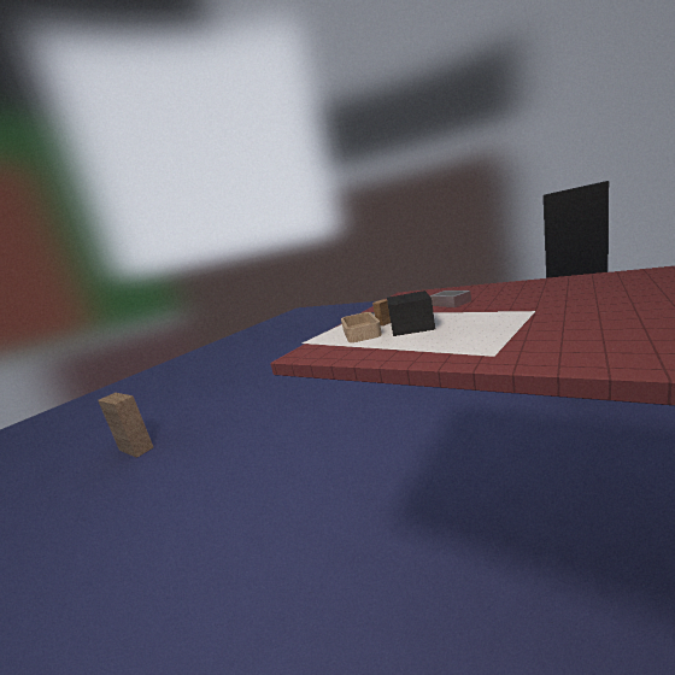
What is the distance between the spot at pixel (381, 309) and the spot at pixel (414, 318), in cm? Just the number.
12.0

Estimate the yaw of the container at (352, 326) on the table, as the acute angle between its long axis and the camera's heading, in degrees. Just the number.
2

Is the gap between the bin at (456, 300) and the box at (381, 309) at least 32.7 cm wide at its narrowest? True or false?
false

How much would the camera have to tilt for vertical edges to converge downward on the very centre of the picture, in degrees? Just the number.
75

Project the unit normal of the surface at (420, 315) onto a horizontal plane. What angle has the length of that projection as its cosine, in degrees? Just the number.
0

